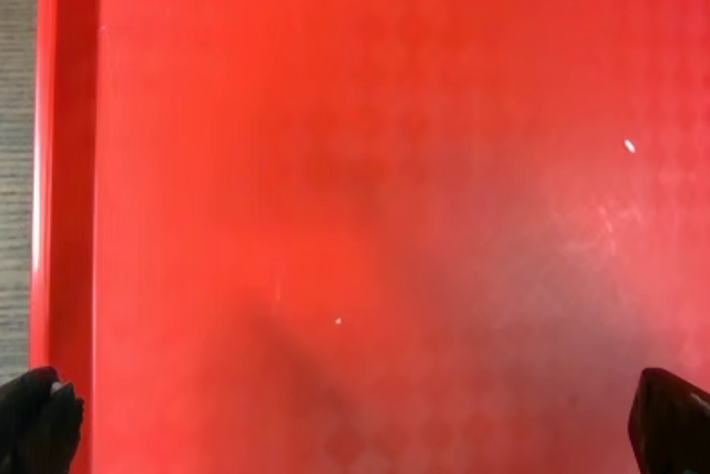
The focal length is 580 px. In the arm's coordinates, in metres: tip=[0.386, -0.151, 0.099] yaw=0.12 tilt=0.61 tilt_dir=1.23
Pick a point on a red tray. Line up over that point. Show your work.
Red tray: at (415, 167)
Going straight down, the gripper lands at: (258, 318)
Error right in the picture ≈ 0.056 m
Error up in the picture ≈ 0.053 m
Picture right, in the arm's axes = (cos(yaw), sin(yaw)) = (cos(0.12), sin(0.12)) = (0.993, 0.120)
Picture up, in the arm's axes = (-sin(yaw), cos(yaw)) = (-0.120, 0.993)
Move = error right × picture right + error up × picture up = 0.056 × (0.993, 0.120) + 0.053 × (-0.120, 0.993) = (0.049, 0.059) m
New position = tip + move = (0.386, -0.151) + (0.049, 0.059) = (0.435, -0.092) m
Length of the move = √(0.049² + 0.059²) = 0.077 m
Lined up already (within 0.02 m)? 0.077 ≥ 0.02, so no
